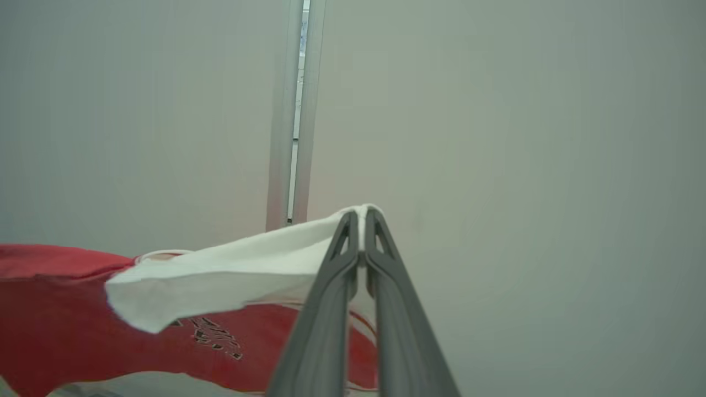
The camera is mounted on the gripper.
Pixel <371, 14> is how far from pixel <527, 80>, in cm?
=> 23.8 cm.
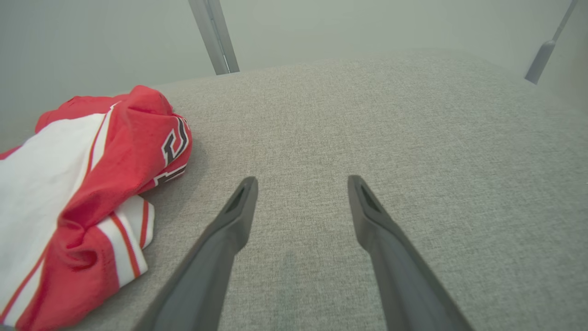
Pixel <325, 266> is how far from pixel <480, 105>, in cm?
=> 23.6 cm.
